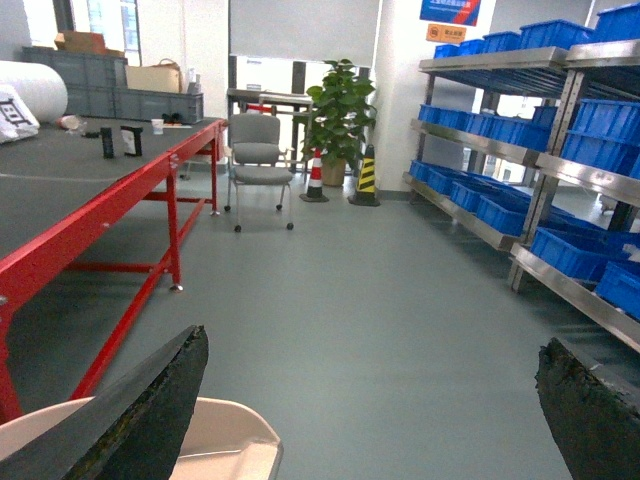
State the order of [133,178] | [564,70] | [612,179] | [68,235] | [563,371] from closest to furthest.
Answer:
[563,371]
[68,235]
[133,178]
[612,179]
[564,70]

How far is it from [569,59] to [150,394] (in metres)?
2.652

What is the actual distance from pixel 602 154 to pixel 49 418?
2.336 meters

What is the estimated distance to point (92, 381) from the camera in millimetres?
1447

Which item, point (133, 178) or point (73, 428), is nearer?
point (73, 428)

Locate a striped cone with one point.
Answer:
(366, 174)

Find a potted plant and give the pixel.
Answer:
(338, 110)

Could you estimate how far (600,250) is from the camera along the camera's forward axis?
2.458m

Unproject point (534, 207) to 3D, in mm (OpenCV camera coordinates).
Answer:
(1308, -256, 2516)

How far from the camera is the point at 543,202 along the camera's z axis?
2463mm

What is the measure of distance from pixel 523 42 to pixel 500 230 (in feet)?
3.908

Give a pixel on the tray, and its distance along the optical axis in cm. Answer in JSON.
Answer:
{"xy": [224, 444], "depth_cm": 25.7}

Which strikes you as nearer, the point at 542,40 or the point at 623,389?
the point at 623,389

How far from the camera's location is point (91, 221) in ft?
3.826

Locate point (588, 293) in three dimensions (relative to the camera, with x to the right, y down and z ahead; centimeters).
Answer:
(127.3, 22.0, 194.1)

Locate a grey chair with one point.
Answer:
(258, 151)

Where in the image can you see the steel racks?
(539, 189)

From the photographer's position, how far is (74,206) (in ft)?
3.824

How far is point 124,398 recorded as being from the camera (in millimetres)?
72

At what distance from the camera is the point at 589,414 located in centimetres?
8.0

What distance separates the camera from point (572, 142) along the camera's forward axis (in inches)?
83.75
